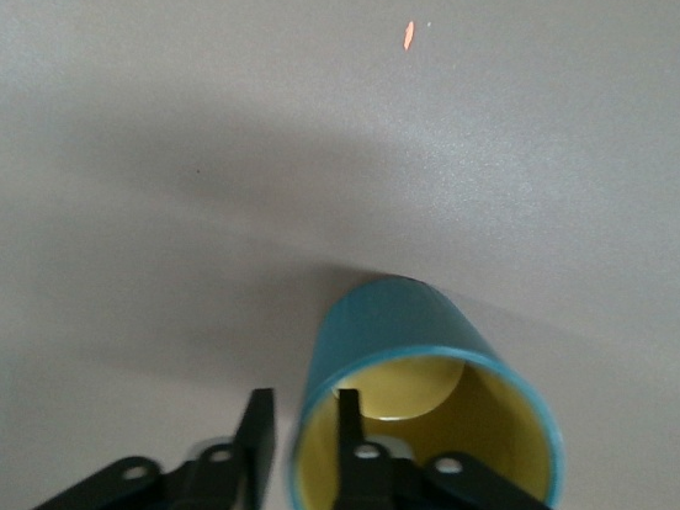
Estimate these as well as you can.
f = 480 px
### If I'm looking through this camera, how far away is point column 586, row 318?
approx. 8.8 inches

### Camera distance of point column 638, row 175?
approx. 8.2 inches

### Estimate the camera's range to point column 593, row 424.
approx. 9.2 inches

### How far away does point column 208, row 279 sit from the point where this was shot?
approx. 8.8 inches

